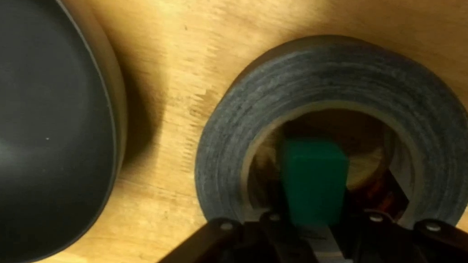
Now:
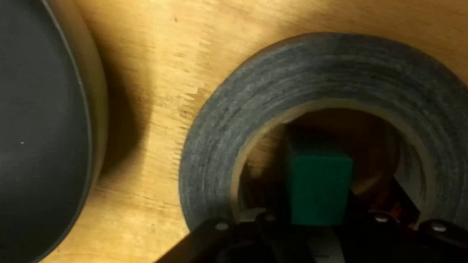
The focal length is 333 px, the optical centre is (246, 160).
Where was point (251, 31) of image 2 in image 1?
[255, 39]
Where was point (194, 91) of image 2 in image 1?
[203, 92]
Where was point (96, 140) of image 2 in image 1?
[119, 142]
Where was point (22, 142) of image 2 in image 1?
[47, 138]
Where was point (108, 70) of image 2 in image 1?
[124, 73]
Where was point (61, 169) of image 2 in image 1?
[84, 163]
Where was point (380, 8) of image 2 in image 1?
[373, 17]
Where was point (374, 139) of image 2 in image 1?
[368, 136]
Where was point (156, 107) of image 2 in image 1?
[168, 107]
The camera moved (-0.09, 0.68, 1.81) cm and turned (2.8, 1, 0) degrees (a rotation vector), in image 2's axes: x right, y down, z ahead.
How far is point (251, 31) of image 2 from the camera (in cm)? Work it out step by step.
Same point in image 1: (255, 39)
Lens distortion: small
With the camera's turn undone = (255, 39) rotated by (-2.8, -1, 0) degrees = (249, 57)
Parallax in y = 57 - 31 = 26 px
Pixels from centre = 57 - 160 = -103 px
Depth = (focal length * move down - pixels from centre * move ahead) / parallax = (333 * 0.68 - (-103) * 1.81) / 26 = (226.44 - (-186.43)) / 26 = 412.87 / 26 = 15.9 cm
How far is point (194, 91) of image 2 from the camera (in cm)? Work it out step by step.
Same point in image 1: (203, 92)
Lens distortion: small
With the camera's turn undone = (203, 92) rotated by (-2.8, -1, 0) degrees = (197, 109)
Parallax in y = 109 - 91 = 18 px
Pixels from centre = 109 - 160 = -51 px
Depth = (focal length * move down - pixels from centre * move ahead) / parallax = (333 * 0.68 - (-51) * 1.81) / 18 = (226.44 - (-92.31)) / 18 = 318.75 / 18 = 17.7 cm
